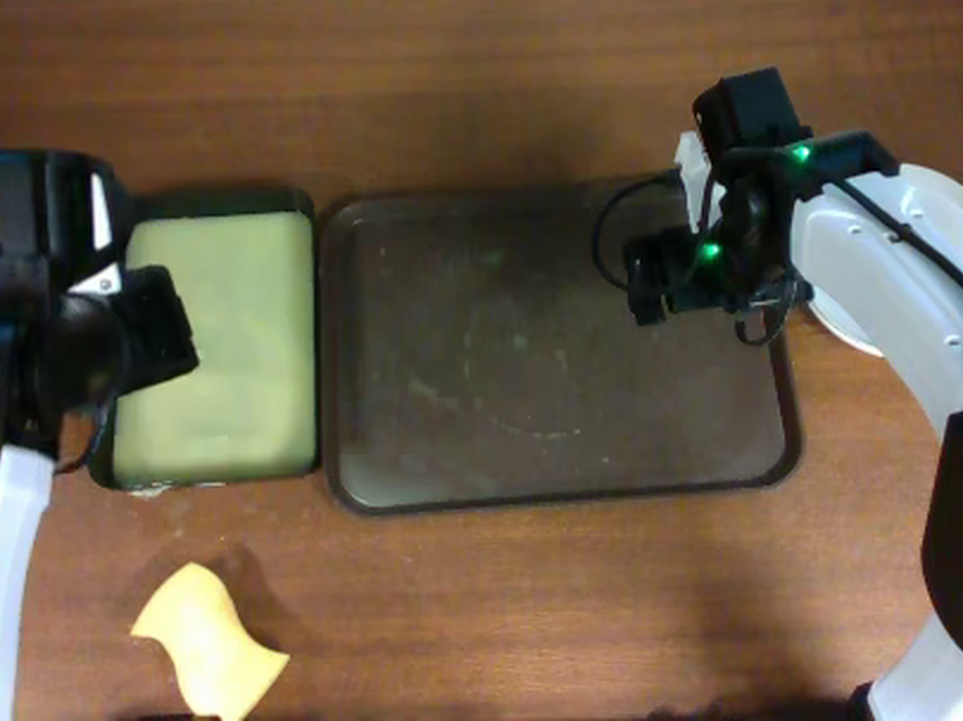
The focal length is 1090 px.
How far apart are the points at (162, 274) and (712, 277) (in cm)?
38.3
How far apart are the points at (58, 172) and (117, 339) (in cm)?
9.9
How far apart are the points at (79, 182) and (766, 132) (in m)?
0.417
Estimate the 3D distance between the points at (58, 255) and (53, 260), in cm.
1.8
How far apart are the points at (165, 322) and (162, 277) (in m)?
0.026
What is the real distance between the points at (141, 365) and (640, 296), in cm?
36.9
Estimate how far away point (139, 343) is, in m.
0.605
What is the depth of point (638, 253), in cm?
81.5
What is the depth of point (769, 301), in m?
0.804
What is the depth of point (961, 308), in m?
0.519
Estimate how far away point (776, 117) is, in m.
0.700
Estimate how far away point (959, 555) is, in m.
0.486
